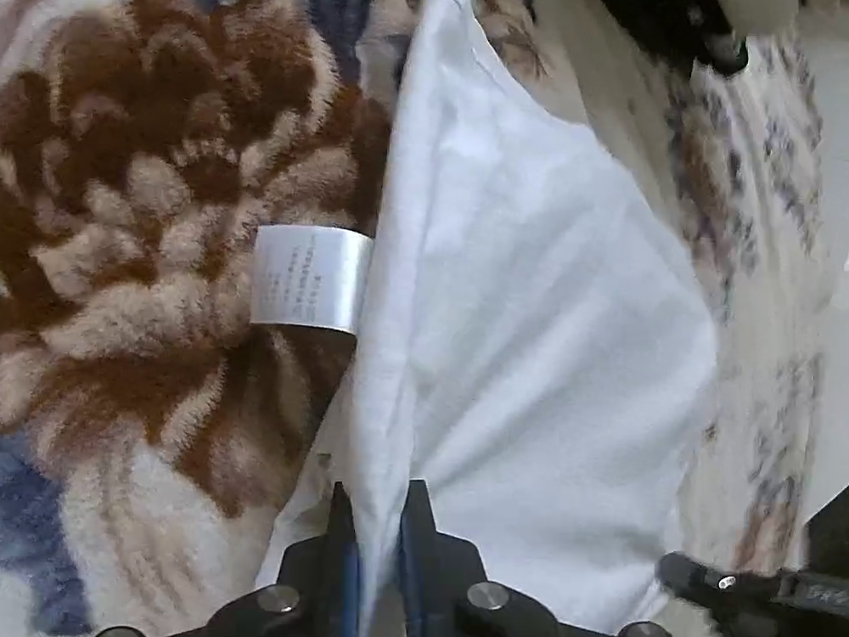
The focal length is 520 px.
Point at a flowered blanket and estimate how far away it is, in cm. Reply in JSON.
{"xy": [13, 78], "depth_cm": 9.6}
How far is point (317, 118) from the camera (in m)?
0.15
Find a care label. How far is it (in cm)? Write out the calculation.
Location: (310, 270)
Edge pixels: (305, 326), (315, 226)
Apparent span = √((315 - 305)² + (326 - 226)²) = 100 px
Actual span ≈ 2.5 cm
Depth = focal length × actual span / apparent span = 520 × 2.5 / 100 = 13.0 cm
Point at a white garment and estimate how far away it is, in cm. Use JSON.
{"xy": [531, 369], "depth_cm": 15.8}
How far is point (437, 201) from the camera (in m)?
0.14
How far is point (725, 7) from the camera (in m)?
0.23
